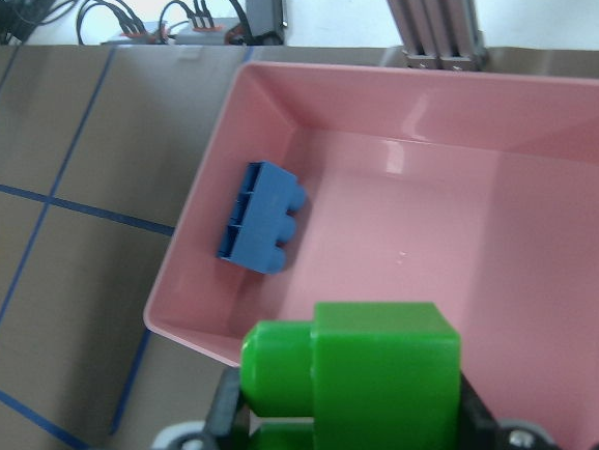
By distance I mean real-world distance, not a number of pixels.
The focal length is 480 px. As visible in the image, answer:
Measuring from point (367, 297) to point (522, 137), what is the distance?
0.592 ft

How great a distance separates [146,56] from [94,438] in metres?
0.474

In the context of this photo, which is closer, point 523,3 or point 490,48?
point 490,48

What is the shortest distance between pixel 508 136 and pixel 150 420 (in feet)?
1.375

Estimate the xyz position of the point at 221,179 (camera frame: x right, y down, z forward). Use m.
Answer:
(-0.070, -0.040, 0.429)

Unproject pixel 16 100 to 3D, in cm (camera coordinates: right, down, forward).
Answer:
(-44.5, -19.6, 75.8)

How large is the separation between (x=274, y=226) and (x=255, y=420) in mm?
236

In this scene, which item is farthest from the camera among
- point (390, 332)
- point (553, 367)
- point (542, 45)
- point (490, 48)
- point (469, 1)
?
point (542, 45)

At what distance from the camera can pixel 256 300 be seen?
1.518ft

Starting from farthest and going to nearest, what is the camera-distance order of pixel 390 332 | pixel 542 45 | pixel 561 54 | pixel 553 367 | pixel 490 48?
pixel 542 45
pixel 490 48
pixel 561 54
pixel 553 367
pixel 390 332

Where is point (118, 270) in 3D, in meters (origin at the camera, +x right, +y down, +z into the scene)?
(-0.207, 0.052, 0.557)

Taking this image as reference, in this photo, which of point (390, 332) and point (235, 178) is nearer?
point (390, 332)

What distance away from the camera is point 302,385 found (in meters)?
0.131

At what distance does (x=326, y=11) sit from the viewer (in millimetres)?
634

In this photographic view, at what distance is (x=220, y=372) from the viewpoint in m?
0.460

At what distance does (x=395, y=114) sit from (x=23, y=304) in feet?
1.667

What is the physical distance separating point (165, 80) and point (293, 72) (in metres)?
0.281

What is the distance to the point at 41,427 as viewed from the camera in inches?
20.99

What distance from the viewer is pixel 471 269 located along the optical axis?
389mm

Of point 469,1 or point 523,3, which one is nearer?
point 469,1

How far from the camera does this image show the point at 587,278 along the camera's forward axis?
352mm

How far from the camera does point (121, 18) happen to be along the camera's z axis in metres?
0.736

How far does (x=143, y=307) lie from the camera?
525 millimetres
